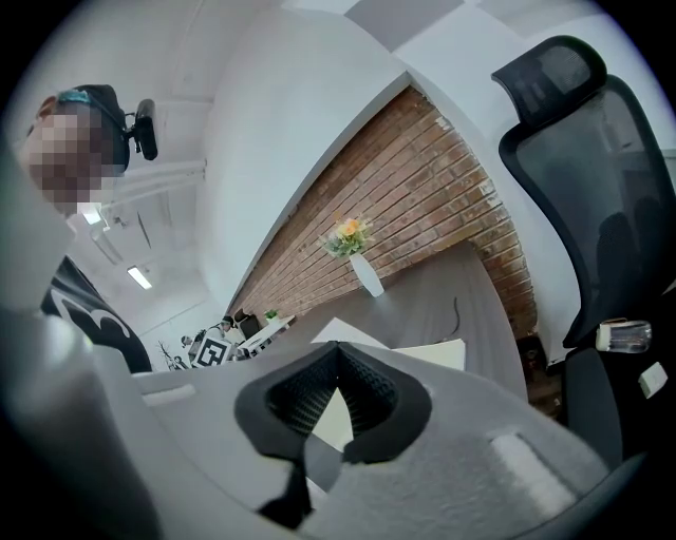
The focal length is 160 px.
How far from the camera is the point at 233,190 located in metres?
1.16

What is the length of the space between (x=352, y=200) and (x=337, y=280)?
0.52 metres

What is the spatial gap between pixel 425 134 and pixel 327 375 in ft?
2.64

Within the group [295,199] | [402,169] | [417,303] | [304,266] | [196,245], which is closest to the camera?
[417,303]

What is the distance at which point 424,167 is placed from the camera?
548 millimetres

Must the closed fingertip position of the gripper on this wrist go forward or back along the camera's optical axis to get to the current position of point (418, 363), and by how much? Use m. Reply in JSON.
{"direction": "back", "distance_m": 0.036}

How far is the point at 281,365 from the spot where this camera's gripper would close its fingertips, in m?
0.04

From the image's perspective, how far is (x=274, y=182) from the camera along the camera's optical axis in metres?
0.87

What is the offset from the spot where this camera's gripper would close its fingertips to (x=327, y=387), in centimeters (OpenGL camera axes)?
(0.0, -2.5, 1.8)

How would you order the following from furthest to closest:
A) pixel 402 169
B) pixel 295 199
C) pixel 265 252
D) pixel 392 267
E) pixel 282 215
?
pixel 265 252, pixel 282 215, pixel 295 199, pixel 392 267, pixel 402 169

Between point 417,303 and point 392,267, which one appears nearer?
point 417,303

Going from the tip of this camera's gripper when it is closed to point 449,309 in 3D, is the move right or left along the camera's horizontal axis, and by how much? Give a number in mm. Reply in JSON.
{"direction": "right", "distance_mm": 254}

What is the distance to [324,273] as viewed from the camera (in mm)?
1110

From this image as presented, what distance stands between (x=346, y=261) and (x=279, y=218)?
523 mm

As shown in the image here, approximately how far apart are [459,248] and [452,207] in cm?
17.2

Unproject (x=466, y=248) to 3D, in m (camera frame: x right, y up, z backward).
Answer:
(0.476, 0.068, -0.499)

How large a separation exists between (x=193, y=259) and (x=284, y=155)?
13.126 feet

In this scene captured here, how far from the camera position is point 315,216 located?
96.1 cm

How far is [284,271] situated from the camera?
1391mm

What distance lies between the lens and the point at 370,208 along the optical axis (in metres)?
0.75

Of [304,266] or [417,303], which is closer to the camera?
[417,303]

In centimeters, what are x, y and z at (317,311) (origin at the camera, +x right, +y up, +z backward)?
(-14.8, -32.0, -110.1)

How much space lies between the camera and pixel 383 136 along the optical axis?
57.4 cm

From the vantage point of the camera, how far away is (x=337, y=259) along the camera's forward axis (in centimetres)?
100.1

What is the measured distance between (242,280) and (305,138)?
68.99 inches

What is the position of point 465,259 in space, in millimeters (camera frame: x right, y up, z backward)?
(412, 22, -439)

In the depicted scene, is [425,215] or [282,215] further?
[282,215]
